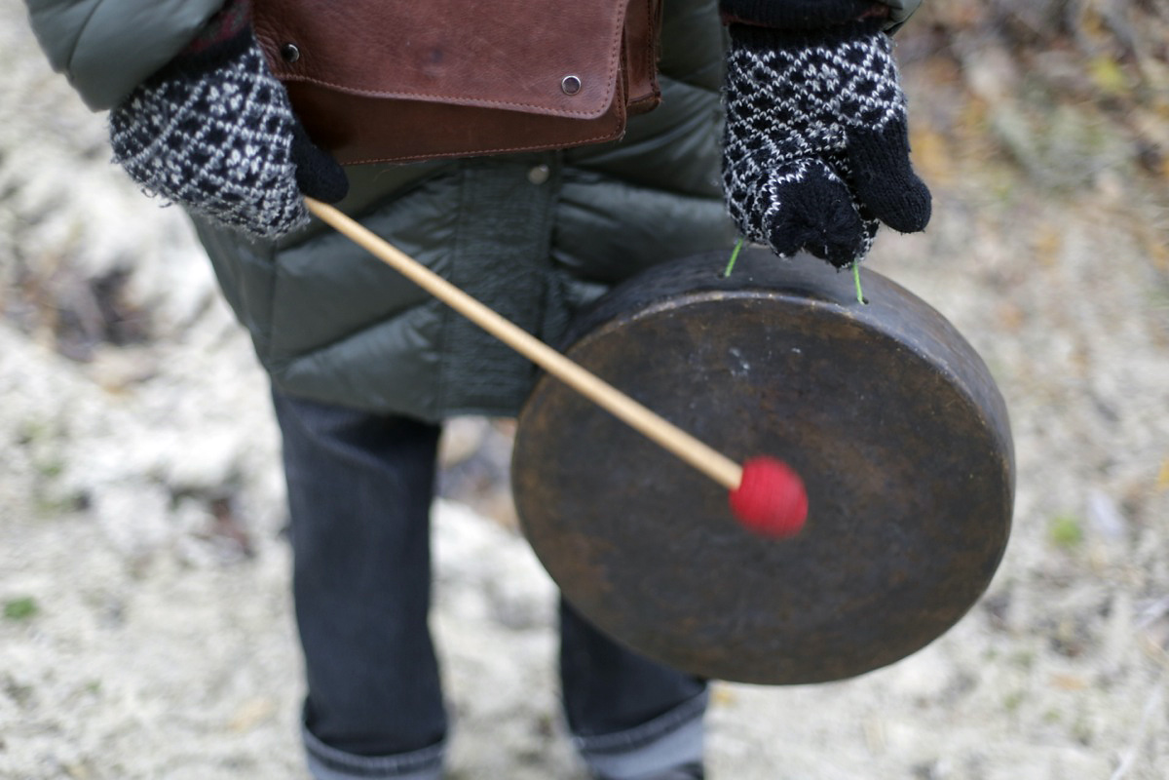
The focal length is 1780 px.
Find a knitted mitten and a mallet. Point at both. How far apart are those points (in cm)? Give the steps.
Knitted mitten: pixel (818, 139), depth ~ 105.6 cm
Mallet: pixel (747, 482), depth ~ 114.4 cm
Offset in the image plane ~ 21.1 cm
Depth offset = 114.4 - 105.6 = 8.8 cm
Straight-line distance = sqrt(offset in the image plane**2 + depth offset**2) = sqrt(21.1**2 + 8.8**2) = 22.9 cm
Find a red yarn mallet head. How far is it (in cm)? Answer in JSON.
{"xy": [770, 498], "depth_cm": 113.6}
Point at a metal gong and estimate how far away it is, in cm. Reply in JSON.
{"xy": [803, 410], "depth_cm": 116.3}
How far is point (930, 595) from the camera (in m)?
1.21
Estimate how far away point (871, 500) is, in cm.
118.5
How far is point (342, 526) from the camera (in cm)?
130.6
